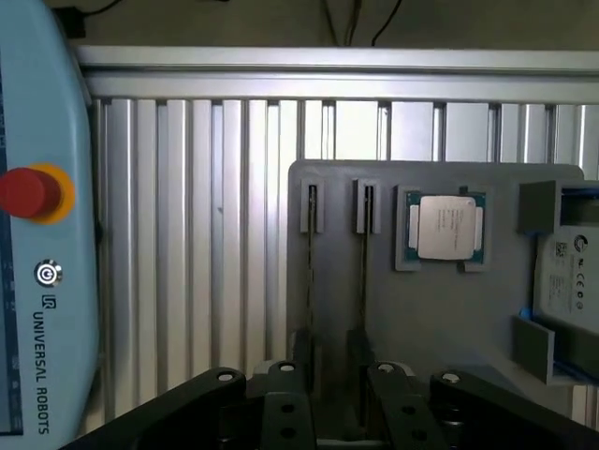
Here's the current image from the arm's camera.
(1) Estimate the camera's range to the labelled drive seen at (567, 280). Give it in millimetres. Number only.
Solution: 221
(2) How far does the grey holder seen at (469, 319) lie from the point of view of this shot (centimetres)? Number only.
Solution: 25.9
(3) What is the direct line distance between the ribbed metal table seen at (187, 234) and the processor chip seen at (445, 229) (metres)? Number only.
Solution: 0.179
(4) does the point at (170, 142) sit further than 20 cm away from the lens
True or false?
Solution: True
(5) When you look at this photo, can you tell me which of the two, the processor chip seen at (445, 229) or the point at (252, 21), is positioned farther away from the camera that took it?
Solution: point at (252, 21)
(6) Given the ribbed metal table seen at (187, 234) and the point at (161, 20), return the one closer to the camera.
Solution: ribbed metal table seen at (187, 234)
